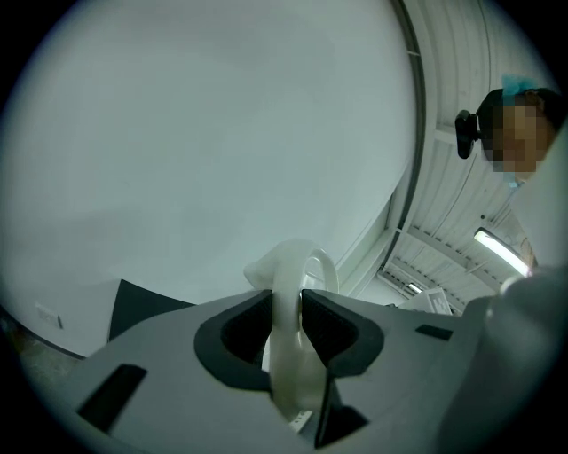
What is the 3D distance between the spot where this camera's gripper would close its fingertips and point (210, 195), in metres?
0.204

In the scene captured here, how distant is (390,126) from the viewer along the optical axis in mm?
486

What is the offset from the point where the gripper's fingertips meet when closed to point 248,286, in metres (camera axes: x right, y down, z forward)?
(-0.114, 0.128, 0.260)

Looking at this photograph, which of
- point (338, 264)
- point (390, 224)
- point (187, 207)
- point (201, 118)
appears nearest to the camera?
point (201, 118)

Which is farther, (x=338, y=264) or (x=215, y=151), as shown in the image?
(x=338, y=264)

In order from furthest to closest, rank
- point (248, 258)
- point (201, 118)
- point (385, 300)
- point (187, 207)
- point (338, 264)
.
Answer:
point (385, 300) → point (338, 264) → point (248, 258) → point (187, 207) → point (201, 118)

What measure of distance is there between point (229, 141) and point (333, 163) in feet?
0.958

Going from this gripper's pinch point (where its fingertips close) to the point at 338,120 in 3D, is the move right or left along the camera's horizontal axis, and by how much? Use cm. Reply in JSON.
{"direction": "right", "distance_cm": 14.1}

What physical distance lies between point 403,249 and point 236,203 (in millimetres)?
3911

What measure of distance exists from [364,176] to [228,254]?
0.584m

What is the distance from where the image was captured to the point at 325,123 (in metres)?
0.283

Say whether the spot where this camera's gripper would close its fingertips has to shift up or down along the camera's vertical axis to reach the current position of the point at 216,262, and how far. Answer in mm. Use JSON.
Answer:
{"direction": "down", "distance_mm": 30}

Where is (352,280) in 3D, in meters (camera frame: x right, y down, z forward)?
(1.118, 0.906, 1.981)

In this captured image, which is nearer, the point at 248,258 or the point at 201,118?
the point at 201,118

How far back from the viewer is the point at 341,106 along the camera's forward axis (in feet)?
0.927

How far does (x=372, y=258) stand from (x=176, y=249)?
2.560 metres

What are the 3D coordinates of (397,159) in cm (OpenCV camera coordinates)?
(77.0, -45.9, 70.4)

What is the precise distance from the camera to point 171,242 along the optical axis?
0.202m

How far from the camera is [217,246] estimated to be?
265mm

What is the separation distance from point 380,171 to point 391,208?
5.384ft

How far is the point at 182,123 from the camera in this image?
13.9cm

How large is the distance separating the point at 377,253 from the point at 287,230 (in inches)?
93.82

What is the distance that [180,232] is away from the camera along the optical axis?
207 millimetres

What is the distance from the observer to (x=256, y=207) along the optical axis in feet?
0.927

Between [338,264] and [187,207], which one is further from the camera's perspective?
[338,264]

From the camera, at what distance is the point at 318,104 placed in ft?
0.805

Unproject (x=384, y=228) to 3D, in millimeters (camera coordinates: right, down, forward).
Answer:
(1872, 47, 2177)
